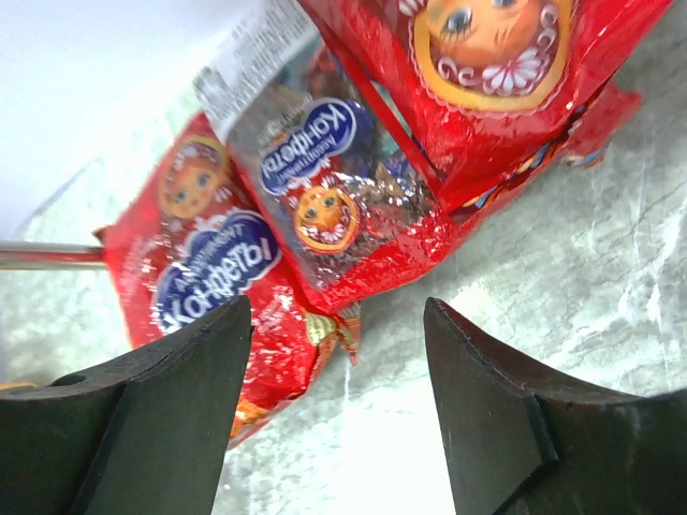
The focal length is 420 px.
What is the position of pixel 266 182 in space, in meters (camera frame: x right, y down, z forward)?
(-0.052, -0.044, 0.255)

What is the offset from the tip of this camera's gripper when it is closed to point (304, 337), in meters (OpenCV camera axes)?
(-0.024, 0.032, 0.109)

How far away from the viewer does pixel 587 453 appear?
52mm

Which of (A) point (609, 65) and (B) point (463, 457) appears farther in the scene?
(A) point (609, 65)

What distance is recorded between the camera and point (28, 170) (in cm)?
58.4

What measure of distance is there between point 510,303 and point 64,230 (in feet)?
2.11

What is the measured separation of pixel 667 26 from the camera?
0.25 m

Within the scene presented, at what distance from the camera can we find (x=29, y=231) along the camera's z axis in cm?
69.3

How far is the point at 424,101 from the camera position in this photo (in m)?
0.18

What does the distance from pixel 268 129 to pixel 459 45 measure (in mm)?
126

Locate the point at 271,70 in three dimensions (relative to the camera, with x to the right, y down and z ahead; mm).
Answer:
(-50, -113, 256)

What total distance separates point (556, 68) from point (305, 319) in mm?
179

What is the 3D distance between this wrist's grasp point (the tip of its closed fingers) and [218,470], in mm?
62

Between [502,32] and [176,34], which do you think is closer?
[502,32]

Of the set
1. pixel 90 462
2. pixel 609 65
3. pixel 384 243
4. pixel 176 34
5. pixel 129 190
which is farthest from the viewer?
pixel 129 190

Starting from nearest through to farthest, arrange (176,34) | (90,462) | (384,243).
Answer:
1. (90,462)
2. (384,243)
3. (176,34)

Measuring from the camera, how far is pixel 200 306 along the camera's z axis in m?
0.30

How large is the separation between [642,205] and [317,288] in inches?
8.00

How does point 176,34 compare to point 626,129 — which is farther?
point 176,34

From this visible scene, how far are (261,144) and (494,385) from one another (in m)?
0.22

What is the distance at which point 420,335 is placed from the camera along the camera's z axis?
1.071 feet

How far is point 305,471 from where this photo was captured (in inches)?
14.96

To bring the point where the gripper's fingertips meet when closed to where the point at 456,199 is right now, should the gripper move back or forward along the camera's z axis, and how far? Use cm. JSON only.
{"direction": "forward", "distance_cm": 4.0}

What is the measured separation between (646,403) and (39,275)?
0.82 meters

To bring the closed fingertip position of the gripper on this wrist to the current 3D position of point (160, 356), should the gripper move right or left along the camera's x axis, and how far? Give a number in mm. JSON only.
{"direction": "left", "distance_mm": 36}

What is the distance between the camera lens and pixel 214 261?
0.943 ft

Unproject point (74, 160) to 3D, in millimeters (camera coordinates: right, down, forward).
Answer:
(-397, -136, 598)
